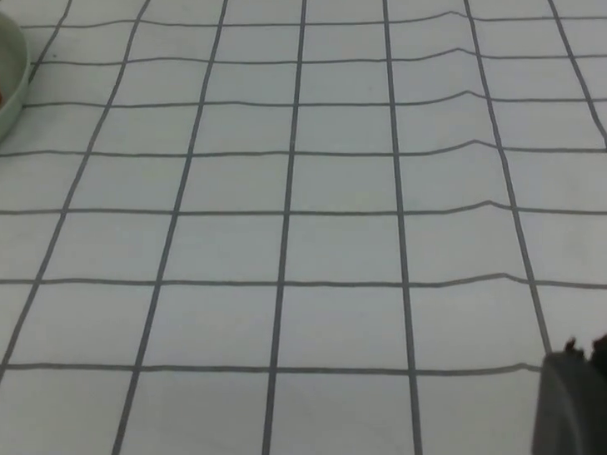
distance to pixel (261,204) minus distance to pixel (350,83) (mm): -64
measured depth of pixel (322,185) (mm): 332
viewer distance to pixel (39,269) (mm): 302
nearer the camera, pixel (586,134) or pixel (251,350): pixel (251,350)
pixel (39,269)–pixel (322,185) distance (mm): 123
